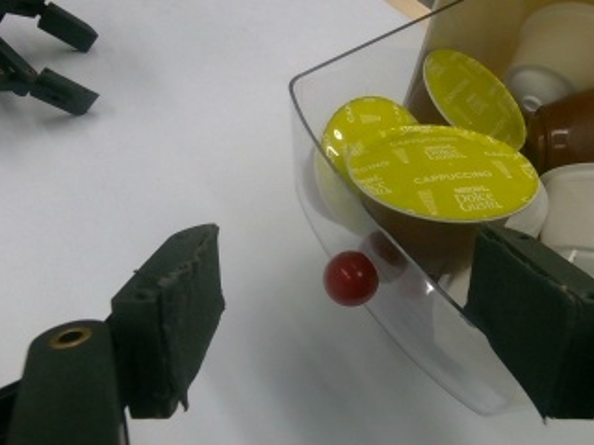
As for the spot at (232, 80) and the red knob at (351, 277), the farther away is the spot at (232, 80).
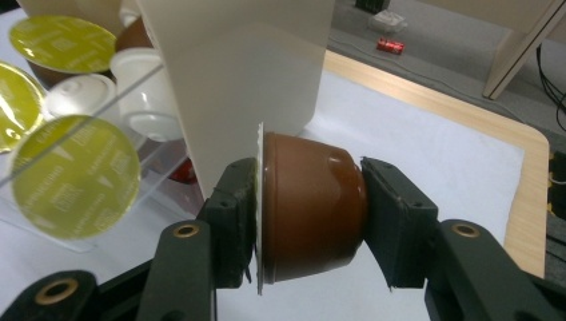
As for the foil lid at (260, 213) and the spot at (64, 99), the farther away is the spot at (64, 99).
